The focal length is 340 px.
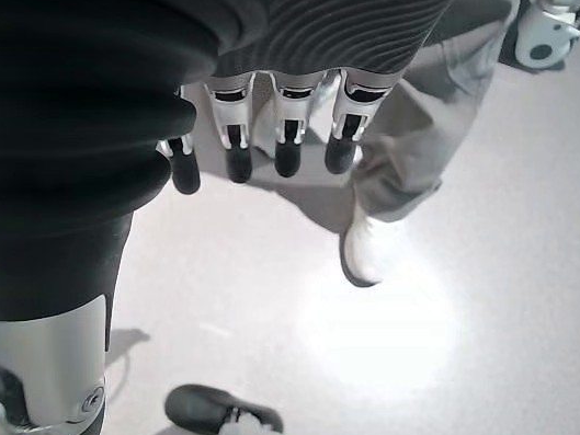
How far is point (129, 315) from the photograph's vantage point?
0.542 metres

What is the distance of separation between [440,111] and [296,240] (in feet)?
0.971

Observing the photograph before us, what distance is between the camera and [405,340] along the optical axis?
21.50 inches

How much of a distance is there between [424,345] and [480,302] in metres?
0.118

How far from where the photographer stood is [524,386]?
1.750ft

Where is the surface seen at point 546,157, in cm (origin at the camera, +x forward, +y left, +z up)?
(67.4, -47.8, 11.2)

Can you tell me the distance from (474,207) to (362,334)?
0.301 metres

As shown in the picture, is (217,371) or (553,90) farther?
(553,90)

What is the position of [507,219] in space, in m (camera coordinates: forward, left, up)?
(0.619, -0.375, -0.005)

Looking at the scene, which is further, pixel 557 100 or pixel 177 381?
pixel 557 100

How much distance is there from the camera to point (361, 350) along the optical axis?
539 millimetres

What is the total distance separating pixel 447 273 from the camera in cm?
58.1

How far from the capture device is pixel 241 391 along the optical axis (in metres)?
0.512

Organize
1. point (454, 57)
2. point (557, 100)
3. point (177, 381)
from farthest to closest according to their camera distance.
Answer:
point (557, 100), point (177, 381), point (454, 57)

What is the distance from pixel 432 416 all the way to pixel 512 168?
457mm

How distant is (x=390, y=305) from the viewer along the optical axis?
0.562 meters

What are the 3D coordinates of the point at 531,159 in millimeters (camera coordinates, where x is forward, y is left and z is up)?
(669, -447, 107)

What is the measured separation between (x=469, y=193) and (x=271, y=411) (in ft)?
1.638

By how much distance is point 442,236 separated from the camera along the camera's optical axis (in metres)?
0.601

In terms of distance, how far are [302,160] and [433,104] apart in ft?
0.904

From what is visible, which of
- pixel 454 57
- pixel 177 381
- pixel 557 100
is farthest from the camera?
pixel 557 100

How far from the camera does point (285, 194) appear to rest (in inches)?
24.36
